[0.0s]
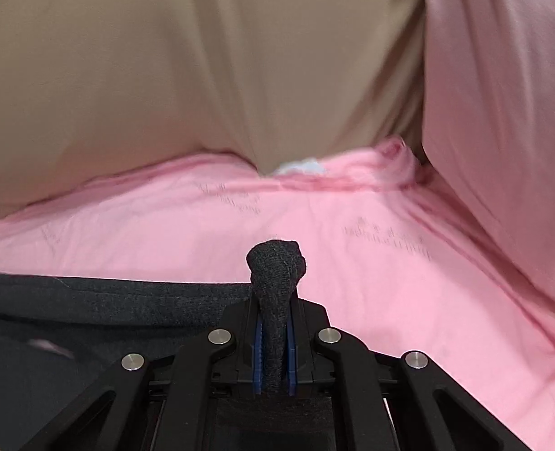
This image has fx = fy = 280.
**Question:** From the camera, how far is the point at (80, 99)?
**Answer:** 286 mm.

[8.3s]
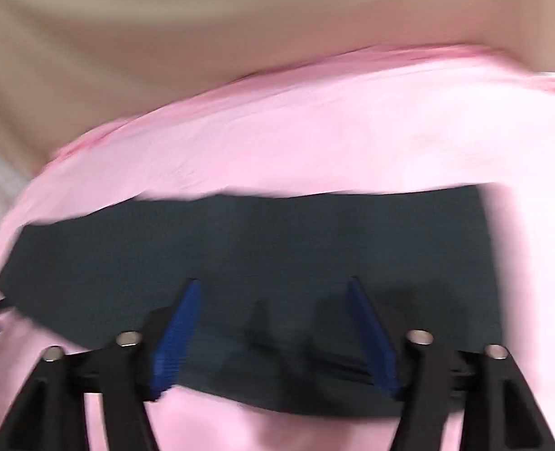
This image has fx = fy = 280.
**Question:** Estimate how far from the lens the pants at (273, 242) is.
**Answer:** 270 mm.

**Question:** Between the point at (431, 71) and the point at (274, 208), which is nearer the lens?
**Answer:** The point at (274, 208).

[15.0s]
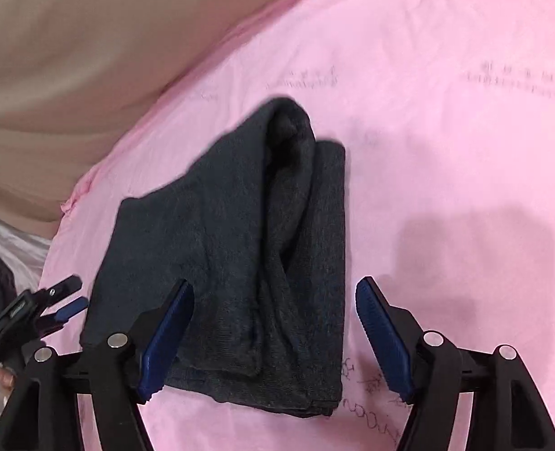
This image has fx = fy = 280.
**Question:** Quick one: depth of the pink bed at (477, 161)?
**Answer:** 143 mm.

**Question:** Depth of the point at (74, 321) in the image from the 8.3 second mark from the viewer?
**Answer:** 259 mm.

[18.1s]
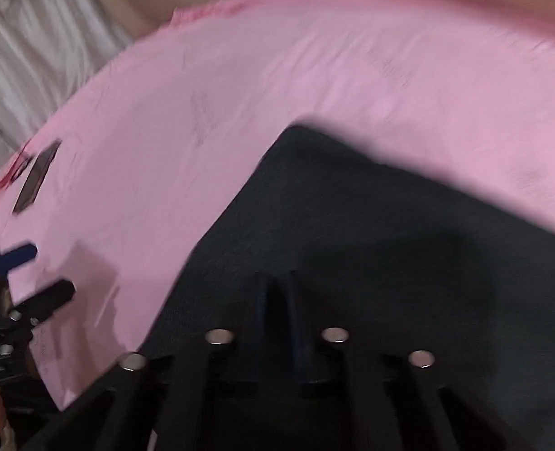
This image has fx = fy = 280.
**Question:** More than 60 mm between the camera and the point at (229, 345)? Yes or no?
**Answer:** Yes.

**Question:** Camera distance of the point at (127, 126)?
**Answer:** 381 mm.

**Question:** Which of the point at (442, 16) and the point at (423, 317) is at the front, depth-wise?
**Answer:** The point at (423, 317).

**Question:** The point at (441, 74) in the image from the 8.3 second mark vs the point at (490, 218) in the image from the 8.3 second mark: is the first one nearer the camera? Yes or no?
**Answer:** No.

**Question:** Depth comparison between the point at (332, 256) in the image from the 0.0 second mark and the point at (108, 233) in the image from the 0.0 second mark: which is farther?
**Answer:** The point at (108, 233) in the image from the 0.0 second mark.

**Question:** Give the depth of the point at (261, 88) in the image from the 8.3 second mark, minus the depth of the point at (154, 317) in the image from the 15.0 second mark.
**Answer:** 361 mm.

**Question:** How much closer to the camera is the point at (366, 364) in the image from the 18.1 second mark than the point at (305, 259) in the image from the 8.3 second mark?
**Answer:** 182 mm.

